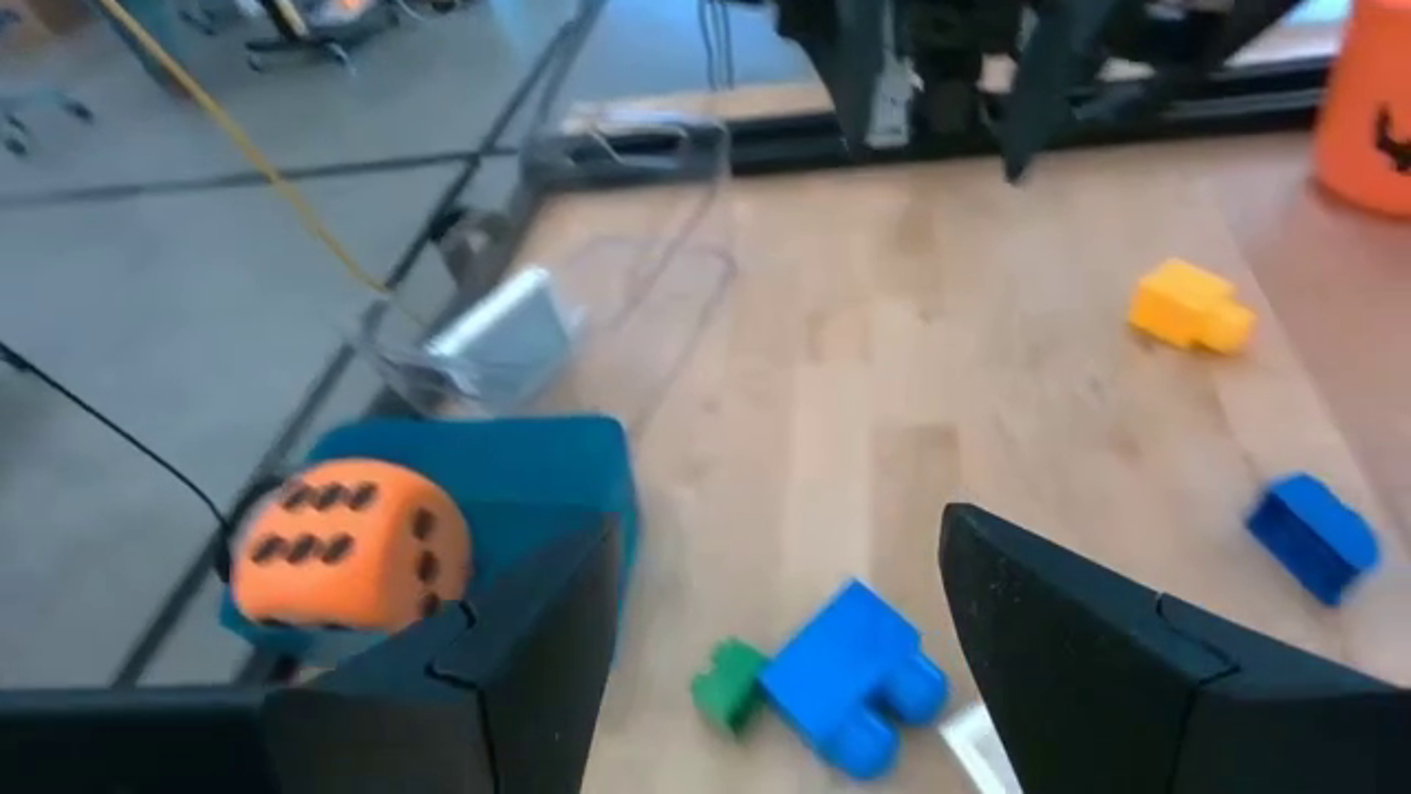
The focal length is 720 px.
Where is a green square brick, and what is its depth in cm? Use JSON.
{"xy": [728, 695], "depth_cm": 29.8}
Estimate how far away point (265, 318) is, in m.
2.264
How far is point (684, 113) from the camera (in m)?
0.709
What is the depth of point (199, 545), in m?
1.649
